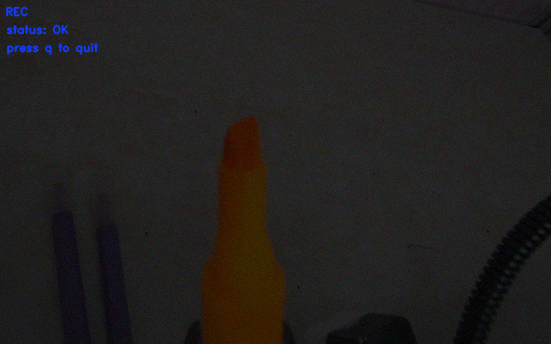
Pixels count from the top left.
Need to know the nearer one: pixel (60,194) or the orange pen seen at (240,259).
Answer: The orange pen seen at (240,259).
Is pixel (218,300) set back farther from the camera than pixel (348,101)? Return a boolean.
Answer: False
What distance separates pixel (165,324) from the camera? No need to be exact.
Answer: 0.28 m.
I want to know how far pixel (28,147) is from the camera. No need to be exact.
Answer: 0.29 m.
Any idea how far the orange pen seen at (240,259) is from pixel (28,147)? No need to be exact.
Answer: 0.30 m.
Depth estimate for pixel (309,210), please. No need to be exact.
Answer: 0.37 m.
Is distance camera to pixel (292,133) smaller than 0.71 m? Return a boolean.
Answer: True
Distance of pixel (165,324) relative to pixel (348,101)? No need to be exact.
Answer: 0.31 m.
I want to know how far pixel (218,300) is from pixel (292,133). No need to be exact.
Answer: 0.34 m.
